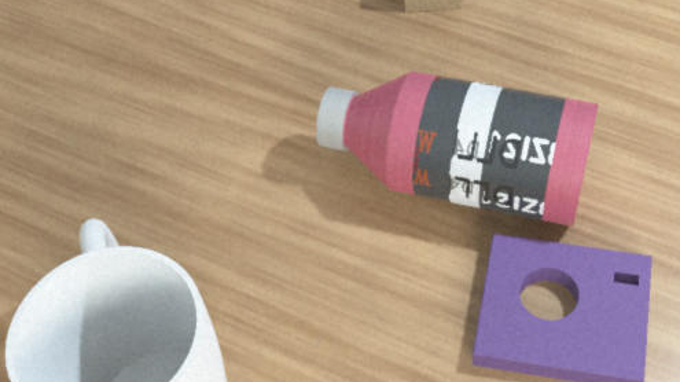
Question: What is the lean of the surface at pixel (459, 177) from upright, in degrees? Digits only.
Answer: 19

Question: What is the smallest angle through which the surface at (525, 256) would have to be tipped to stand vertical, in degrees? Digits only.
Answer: 90

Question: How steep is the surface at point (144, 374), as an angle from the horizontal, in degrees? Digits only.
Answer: 0

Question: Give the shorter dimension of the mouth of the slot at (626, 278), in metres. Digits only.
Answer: 0.006

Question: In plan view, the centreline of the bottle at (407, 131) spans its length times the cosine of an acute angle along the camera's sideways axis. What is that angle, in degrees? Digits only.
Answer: 18

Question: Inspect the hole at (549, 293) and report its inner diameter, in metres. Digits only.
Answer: 0.027

